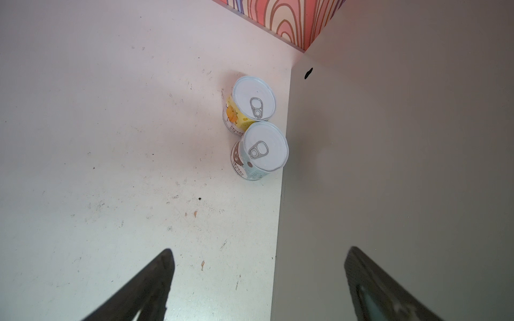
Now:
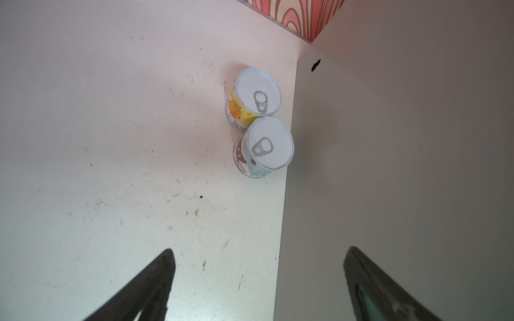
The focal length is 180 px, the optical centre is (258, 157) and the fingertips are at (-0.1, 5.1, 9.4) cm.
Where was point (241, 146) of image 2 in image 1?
[238, 150]
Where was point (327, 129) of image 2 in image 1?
[319, 133]
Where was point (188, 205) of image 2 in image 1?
[187, 207]
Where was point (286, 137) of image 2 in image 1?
[281, 140]
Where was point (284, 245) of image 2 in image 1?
[280, 246]
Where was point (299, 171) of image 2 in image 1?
[294, 173]
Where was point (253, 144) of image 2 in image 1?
[249, 148]
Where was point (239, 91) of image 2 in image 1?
[236, 98]
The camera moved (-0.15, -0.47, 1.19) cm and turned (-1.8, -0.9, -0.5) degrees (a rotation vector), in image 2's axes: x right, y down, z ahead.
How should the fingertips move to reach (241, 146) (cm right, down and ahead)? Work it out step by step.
Match in image 1: (238, 150)
Lens distortion: small
Corrected for the turn = (238, 150) rotated by (1.8, 0.9, 0.5) degrees = (241, 144)
Parallax in y = 144 - 146 = -2 px, too small to triangulate
Depth ≈ 25.7 cm
Right of the camera ≈ -2.4 cm
Down from the camera ≈ -1.4 cm
From the fingertips = (right, down, depth) - fingertips = (-2.4, -1.4, 25.7) - (-0.1, 5.1, 9.4) = (-2.3, -6.5, 16.3) cm
Would closing now pinch that exact spot? no
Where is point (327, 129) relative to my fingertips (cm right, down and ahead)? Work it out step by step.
Match in image 1: (319, 133)
Lens distortion: small
Corrected for the turn = (319, 133) rotated by (1.8, 0.9, 0.5) degrees = (323, 128)
Parallax in x = 323 - 327 = -4 px, too small to triangulate
Depth ≈ 25.5 cm
Right of the camera ≈ 9.7 cm
Down from the camera ≈ -3.6 cm
From the fingertips = (right, down, depth) - fingertips = (9.7, -3.6, 25.5) - (-0.1, 5.1, 9.4) = (9.8, -8.7, 16.1) cm
Would closing now pinch that exact spot? no
